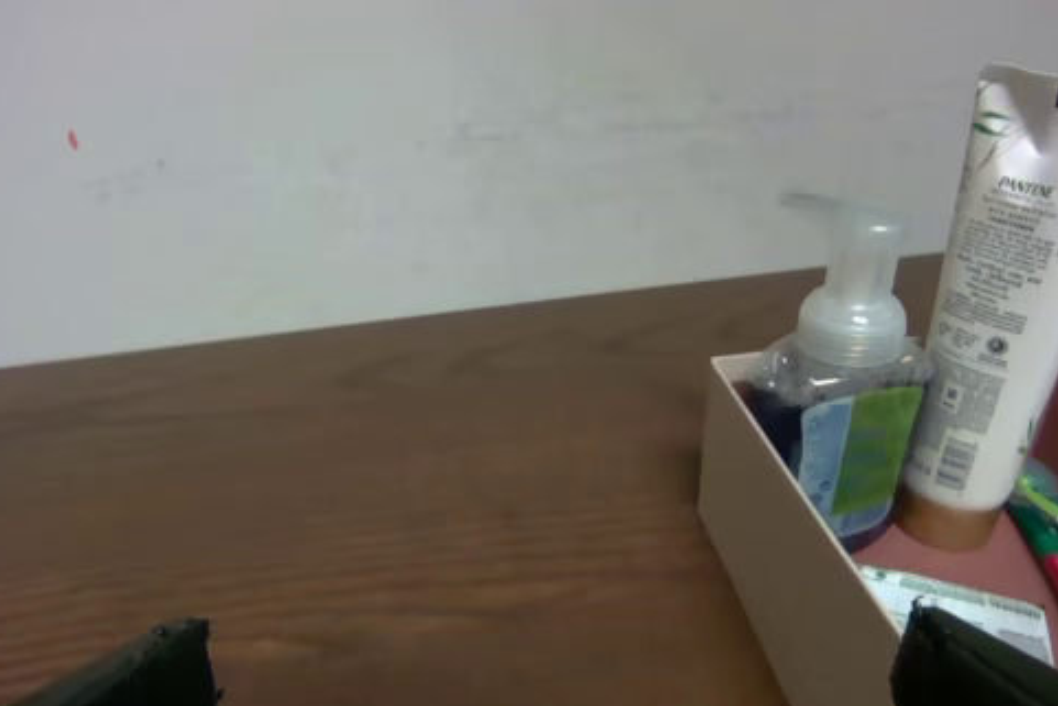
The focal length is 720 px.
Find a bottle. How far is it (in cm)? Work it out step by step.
Location: (839, 377)
Edges: (764, 353), (920, 398)
Span in pixels = sqrt((920 - 764)**2 + (398 - 353)**2) = 162 px
Real span ~ 6.8 cm
Depth = focal length * real span / span in pixels = 720 * 6.8 / 162 = 30.2 cm
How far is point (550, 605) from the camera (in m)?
0.33
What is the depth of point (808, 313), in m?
0.30
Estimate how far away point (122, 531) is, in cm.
39.0
